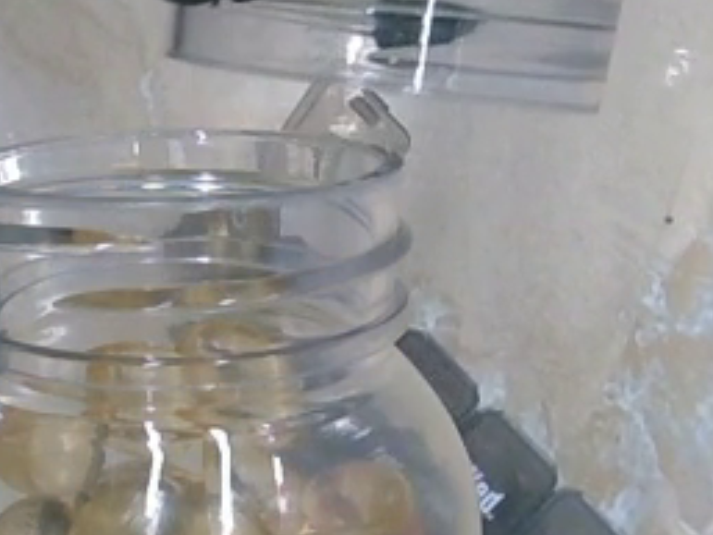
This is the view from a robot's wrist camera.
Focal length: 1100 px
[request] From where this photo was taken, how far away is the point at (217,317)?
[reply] 70 mm
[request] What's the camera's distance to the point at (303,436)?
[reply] 74 mm
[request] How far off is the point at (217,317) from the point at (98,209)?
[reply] 10 mm
